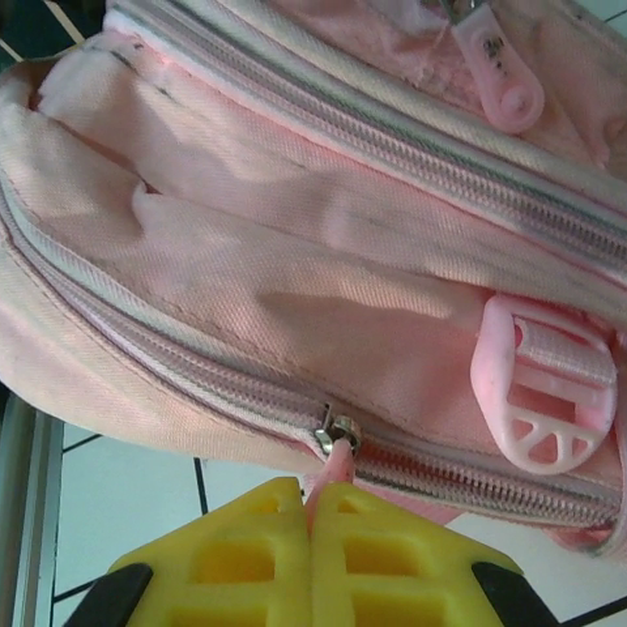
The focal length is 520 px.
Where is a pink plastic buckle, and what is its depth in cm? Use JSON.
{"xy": [567, 410], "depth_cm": 12.5}
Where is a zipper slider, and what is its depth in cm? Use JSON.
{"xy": [338, 425], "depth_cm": 11.5}
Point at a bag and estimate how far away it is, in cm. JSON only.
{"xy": [260, 231], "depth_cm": 12.4}
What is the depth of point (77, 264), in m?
0.120
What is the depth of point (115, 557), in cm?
29.5
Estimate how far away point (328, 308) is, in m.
0.122
